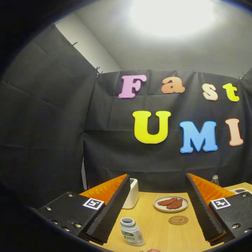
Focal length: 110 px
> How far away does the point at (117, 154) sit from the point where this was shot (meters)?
0.902 meters
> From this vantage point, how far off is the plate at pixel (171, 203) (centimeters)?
46.5 centimeters
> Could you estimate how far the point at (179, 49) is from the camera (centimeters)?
157.7 centimeters
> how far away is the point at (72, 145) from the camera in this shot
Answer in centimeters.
86.1 centimeters
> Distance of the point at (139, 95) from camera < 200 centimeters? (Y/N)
Y
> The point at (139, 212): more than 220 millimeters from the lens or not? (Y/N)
Y
